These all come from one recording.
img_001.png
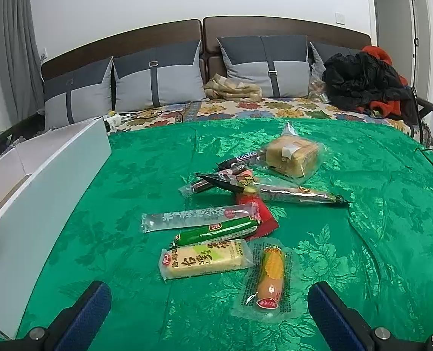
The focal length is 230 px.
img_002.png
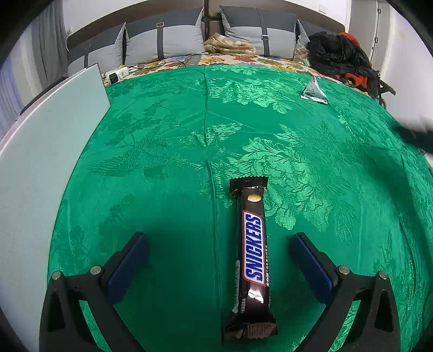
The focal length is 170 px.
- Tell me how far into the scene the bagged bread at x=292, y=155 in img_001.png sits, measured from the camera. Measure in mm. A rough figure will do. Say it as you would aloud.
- Three hundred forty-eight millimetres.
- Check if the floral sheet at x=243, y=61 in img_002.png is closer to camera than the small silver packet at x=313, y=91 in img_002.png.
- No.
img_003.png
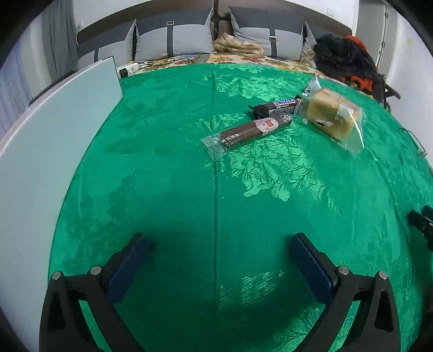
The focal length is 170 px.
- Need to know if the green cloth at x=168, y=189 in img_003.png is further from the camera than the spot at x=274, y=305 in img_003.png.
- Yes.
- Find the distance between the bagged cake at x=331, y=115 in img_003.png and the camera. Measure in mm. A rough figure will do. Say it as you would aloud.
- One hundred sixty-eight millimetres.
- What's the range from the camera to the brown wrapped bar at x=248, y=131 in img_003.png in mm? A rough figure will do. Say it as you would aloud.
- One hundred sixty-six millimetres.
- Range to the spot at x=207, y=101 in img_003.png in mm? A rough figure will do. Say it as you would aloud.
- Two hundred thirty-seven millimetres.
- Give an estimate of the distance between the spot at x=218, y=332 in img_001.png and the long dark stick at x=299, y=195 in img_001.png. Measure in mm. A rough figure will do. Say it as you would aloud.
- Two hundred four millimetres.
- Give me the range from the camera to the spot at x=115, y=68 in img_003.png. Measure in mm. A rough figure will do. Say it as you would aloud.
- Two hundred twenty-three millimetres.
